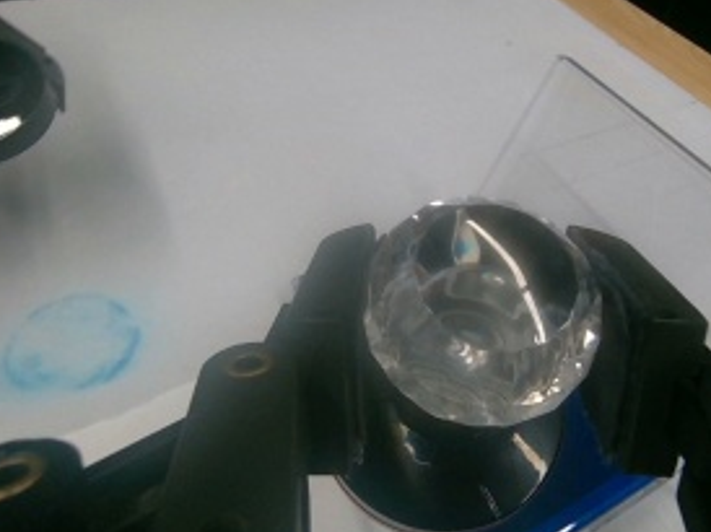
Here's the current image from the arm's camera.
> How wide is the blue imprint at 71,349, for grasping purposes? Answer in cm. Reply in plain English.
The real width of the blue imprint at 71,349 is roughly 4.8 cm.
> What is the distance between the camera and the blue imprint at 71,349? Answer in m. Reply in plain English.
From the lens, the blue imprint at 71,349 is about 0.217 m away.
